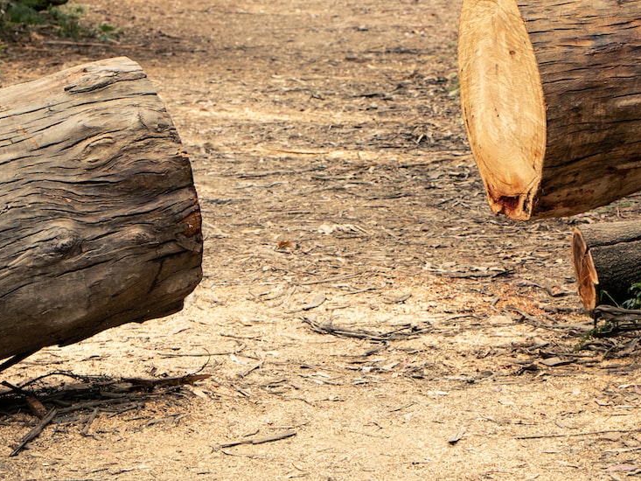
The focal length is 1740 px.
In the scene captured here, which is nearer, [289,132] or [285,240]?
[285,240]

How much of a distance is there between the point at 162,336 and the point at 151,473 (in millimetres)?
2805

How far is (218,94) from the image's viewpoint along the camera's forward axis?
61.4 ft

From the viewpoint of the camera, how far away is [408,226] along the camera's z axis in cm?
1179

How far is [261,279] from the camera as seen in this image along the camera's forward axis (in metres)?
10.1

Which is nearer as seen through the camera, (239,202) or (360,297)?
(360,297)

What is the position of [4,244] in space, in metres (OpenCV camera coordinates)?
(-1.06, 0.01, 5.87)

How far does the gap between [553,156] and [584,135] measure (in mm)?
130

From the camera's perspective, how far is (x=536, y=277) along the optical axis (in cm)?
994

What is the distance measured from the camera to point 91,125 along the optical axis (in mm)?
6191

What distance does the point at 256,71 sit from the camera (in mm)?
20899

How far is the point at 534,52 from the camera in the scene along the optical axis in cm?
589

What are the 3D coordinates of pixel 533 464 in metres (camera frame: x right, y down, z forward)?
(0.73, 0.77, 5.98)

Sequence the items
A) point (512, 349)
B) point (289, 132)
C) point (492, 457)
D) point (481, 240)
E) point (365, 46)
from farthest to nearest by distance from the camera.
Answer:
point (365, 46)
point (289, 132)
point (481, 240)
point (512, 349)
point (492, 457)

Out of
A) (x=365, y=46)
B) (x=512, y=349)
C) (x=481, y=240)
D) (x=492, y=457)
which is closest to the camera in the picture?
(x=492, y=457)

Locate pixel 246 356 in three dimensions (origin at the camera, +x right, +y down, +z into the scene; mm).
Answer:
(-347, 542, 8144)

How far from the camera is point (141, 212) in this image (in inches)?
245

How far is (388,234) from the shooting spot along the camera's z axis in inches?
454

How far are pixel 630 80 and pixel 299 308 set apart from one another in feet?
12.1

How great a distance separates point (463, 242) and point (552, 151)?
16.9ft

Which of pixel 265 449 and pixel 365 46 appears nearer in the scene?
pixel 265 449

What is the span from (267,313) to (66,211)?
10.8 feet

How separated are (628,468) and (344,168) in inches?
335
